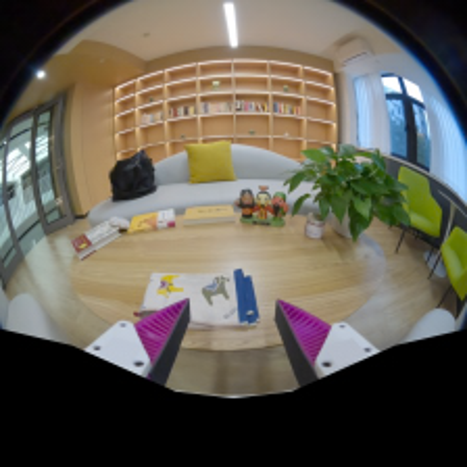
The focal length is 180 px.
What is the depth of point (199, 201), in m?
1.116
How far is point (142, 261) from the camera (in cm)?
50.5
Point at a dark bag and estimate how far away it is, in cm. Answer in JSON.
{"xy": [134, 176], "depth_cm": 114.8}
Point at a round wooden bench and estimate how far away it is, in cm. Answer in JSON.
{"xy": [84, 292], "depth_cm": 36.0}
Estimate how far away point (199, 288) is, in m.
0.409
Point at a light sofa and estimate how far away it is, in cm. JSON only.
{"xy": [199, 188], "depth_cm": 134.8}
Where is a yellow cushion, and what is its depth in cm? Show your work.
Location: (209, 161)
Edge pixels: (187, 164), (229, 160)
Size in the image = √((229 − 187)² + (164 − 160)²) = 42 px
Real size ≈ 36.3 cm
Distance from the camera = focal length × real size / size in the image = 180 × 36.3 / 42 = 155.6 cm
